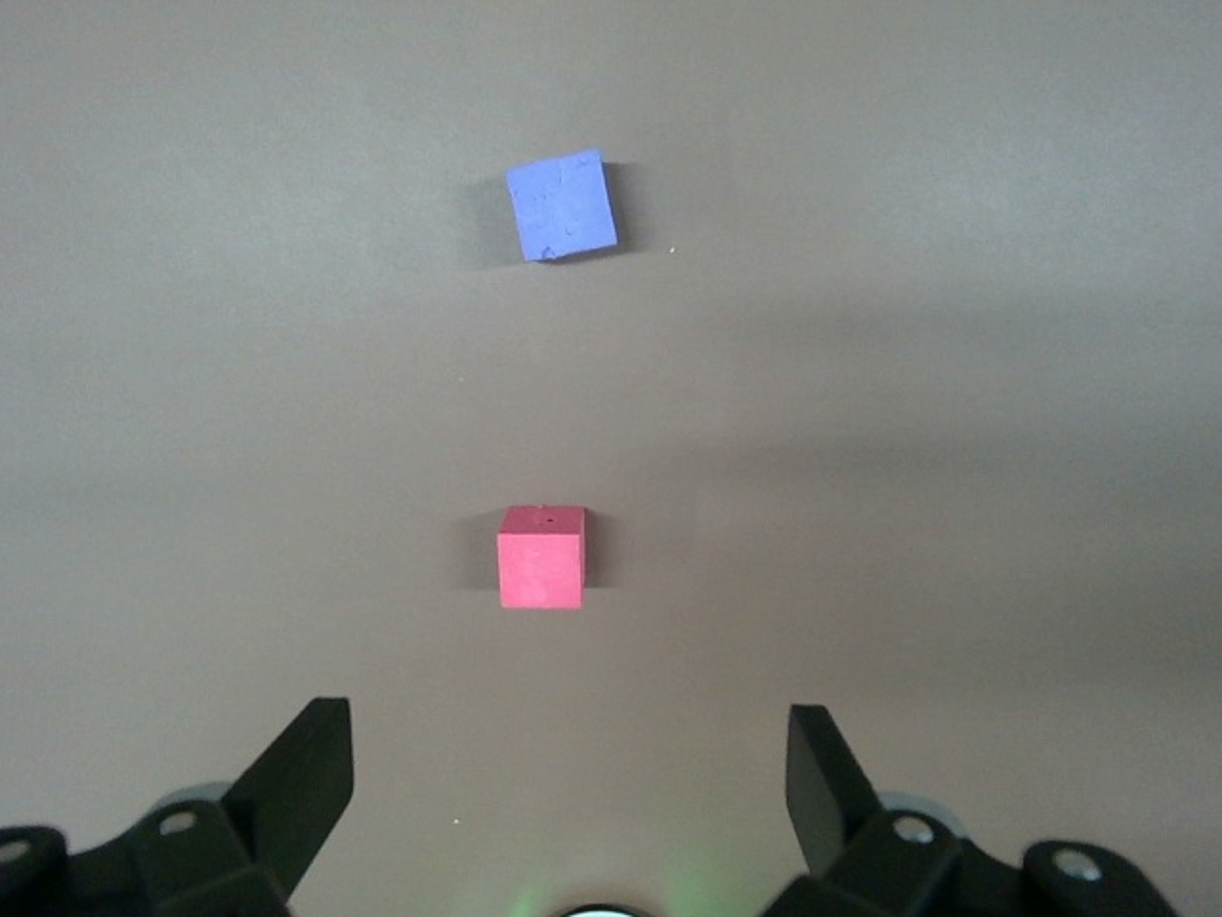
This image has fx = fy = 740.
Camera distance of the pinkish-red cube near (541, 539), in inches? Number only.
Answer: 21.0
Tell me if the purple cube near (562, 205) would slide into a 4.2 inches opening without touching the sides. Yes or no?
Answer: Yes
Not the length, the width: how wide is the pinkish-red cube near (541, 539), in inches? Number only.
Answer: 2.4
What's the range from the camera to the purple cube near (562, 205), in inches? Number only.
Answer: 18.6
